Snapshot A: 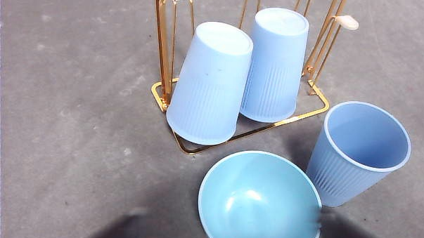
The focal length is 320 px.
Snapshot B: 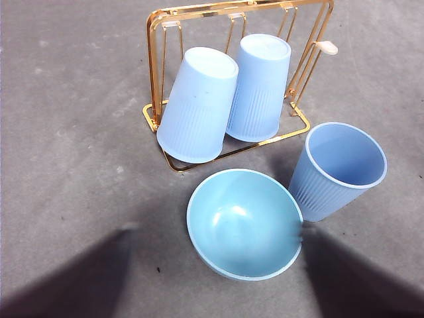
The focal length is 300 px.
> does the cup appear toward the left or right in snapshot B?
Right.
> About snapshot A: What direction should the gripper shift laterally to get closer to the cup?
Right.
